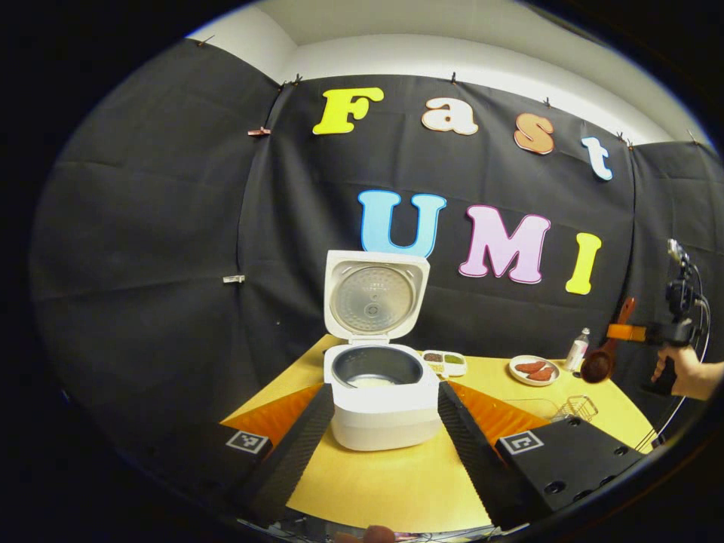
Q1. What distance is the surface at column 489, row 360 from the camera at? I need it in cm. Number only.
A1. 77.1

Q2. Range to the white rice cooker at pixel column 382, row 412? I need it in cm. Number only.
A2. 32.5

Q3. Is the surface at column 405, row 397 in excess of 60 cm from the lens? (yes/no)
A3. No

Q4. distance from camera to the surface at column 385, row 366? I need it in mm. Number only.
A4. 608

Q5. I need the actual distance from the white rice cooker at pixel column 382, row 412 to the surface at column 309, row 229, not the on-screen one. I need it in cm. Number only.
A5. 80.6

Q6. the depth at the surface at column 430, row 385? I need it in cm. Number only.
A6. 41.4

